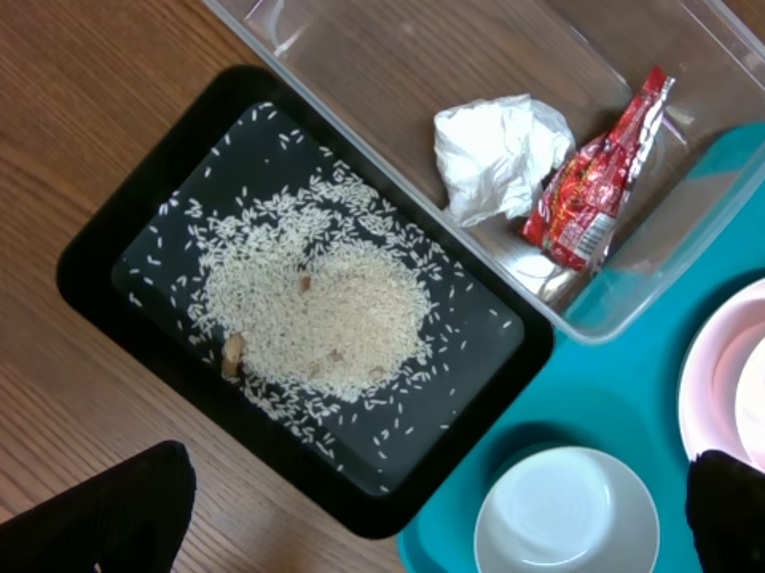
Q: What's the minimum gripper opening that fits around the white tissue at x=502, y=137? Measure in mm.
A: 86
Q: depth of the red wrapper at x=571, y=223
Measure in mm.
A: 328
